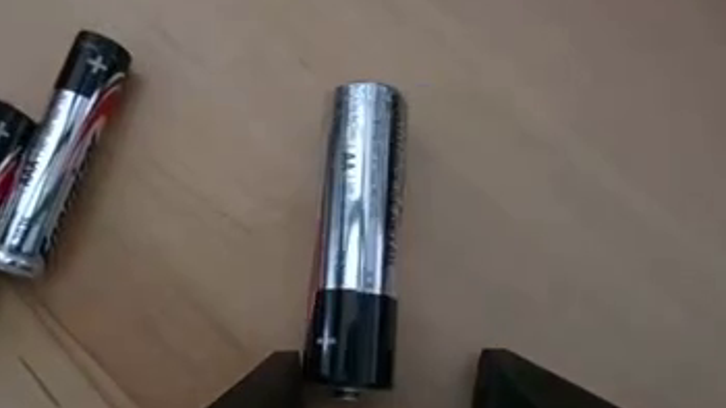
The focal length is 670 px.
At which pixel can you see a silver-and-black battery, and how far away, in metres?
(355, 230), 0.105 metres

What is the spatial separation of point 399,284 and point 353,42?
0.045 meters

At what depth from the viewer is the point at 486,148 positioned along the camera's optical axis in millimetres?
118

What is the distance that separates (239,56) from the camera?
4.78 inches

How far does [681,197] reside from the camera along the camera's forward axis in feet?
0.384

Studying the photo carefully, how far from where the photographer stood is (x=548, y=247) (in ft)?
0.373

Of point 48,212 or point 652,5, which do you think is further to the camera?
point 652,5

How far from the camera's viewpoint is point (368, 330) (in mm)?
101

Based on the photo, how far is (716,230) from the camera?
0.116m

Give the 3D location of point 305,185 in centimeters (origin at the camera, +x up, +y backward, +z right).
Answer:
(0.3, -11.5, -1.0)

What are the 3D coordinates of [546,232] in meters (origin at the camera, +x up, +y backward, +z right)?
(-0.005, -0.114, 0.030)

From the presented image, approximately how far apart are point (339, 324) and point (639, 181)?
5.7 cm

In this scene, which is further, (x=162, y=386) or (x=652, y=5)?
(x=652, y=5)

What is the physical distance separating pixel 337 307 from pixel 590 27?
6.9 cm

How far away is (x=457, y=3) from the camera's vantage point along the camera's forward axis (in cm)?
12.6

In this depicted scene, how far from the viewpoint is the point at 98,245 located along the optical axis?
11.1cm

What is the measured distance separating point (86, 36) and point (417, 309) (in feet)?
0.236
